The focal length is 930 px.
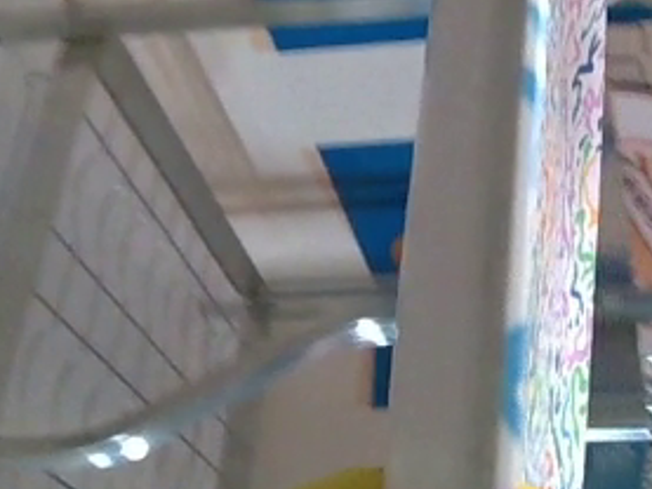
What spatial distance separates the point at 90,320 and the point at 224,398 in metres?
0.221

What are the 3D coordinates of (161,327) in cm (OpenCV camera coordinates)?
(-12.0, 6.0, 70.0)

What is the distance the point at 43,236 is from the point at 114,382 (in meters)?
0.162

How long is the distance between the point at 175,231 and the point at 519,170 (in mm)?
679

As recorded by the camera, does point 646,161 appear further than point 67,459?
Yes

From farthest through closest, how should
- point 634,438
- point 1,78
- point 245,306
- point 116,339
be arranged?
point 245,306, point 116,339, point 1,78, point 634,438

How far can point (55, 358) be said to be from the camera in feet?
1.847

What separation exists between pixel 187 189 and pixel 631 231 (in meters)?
0.373

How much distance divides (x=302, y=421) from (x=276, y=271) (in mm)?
163

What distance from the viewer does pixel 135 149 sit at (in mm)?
663

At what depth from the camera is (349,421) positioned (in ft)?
3.260

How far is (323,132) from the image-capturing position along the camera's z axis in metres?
0.793

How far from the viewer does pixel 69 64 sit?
0.553m

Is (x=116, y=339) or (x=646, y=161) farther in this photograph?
(x=116, y=339)

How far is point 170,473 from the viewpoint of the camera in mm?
707

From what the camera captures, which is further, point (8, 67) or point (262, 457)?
point (262, 457)

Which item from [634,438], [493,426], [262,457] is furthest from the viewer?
[262,457]

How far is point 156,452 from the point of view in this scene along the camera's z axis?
2.247 feet

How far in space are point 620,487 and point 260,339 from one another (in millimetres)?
471

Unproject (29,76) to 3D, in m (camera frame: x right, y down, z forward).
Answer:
(-0.185, -0.106, 0.589)

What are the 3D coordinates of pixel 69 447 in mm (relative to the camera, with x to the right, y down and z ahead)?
(-107, 85, 406)

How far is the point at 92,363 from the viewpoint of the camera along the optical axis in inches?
23.75

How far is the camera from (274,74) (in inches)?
28.77
